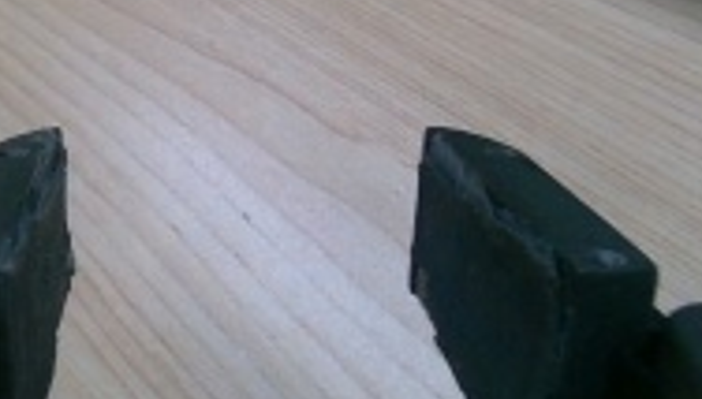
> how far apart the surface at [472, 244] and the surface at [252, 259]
About 10.7 cm apart.
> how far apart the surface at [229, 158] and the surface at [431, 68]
About 5.7 cm apart.
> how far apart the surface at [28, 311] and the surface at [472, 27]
About 16.8 cm apart.
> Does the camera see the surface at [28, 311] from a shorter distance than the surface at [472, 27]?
yep
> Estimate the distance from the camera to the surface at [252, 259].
I'd say 19.4 cm.
